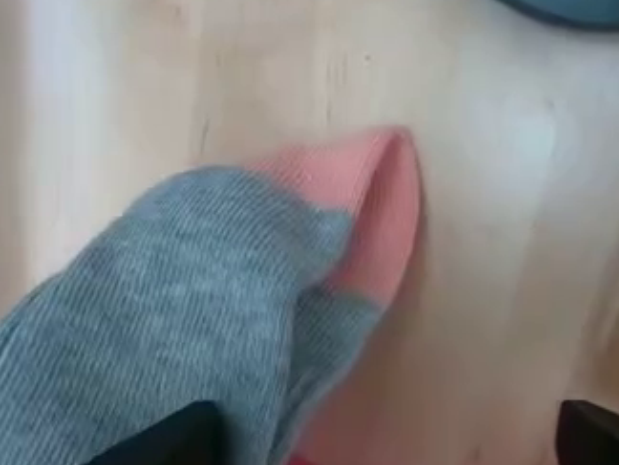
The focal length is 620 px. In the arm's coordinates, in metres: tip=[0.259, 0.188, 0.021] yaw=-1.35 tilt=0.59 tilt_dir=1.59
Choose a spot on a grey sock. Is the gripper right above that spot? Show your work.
Grey sock: pixel (136, 345)
Going straight down, the gripper lands at: (463, 383)
Offset right in the image ≈ -0.035 m
Offset up in the image ≈ 0.017 m
Image right, in the arm's axes = (cos(yaw), sin(yaw)) = (cos(-1.35), sin(-1.35)) = (0.219, -0.976)
Image up, in the arm's axes = (-sin(yaw), cos(yaw)) = (0.976, 0.219)
Move = offset right × image right + offset up × image up = -0.035 × (0.219, -0.976) + 0.017 × (0.976, 0.219) = (0.009, 0.038) m
Goal = tip + move = (0.259, 0.188) + (0.009, 0.038) = (0.268, 0.226) m
Length of the move = √(0.009² + 0.038²) = 0.039 m
Lined up (within 0.02 m)? 0.039 ≥ 0.02, so no
